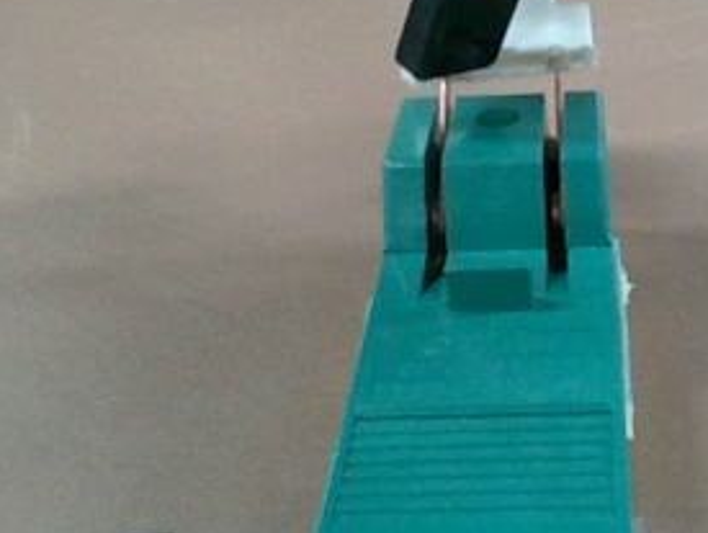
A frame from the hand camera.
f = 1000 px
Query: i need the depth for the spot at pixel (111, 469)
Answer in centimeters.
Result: around 19.6 centimeters
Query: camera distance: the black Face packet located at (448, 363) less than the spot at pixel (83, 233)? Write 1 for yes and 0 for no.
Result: not visible
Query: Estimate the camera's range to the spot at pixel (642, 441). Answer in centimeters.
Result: around 17.7 centimeters
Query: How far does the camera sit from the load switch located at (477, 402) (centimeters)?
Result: around 14.9 centimeters
